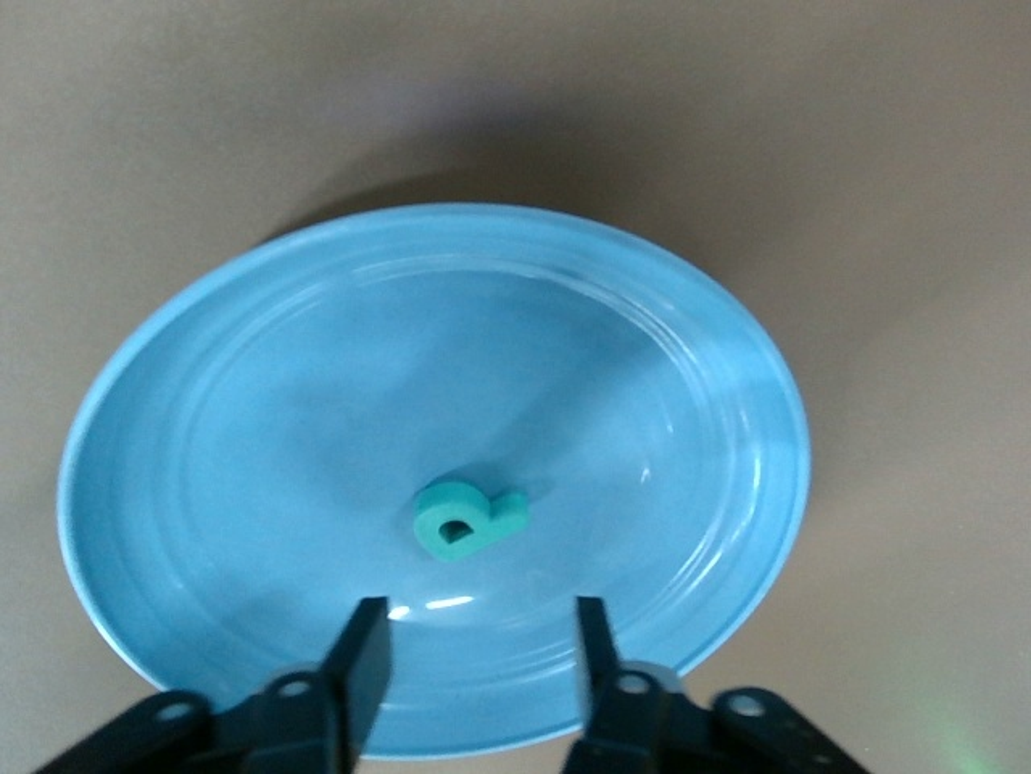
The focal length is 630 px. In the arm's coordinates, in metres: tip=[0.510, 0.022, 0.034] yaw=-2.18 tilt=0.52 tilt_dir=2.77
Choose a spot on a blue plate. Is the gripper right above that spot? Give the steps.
Blue plate: pixel (384, 353)
Going straight down, the gripper lands at: (472, 549)
Error right in the image: about -0.018 m
Error up in the image: about 0.066 m
Image right, in the arm's axes = (cos(yaw), sin(yaw)) = (cos(-2.18), sin(-2.18)) = (-0.572, -0.820)
Image up, in the arm's axes = (-sin(yaw), cos(yaw)) = (0.820, -0.572)
Move = error right * image right + error up * image up = -0.018 * (-0.572, -0.820) + 0.066 * (0.820, -0.572) = (0.064, -0.023) m
Target = tip + move = (0.510, 0.022) + (0.064, -0.023) = (0.574, -0.001) m
Distance to move = sqrt(0.064^2 + (-0.023)^2) = 0.068 m
Lined up (within 0.02 m)? 0.068 >= 0.02, so no
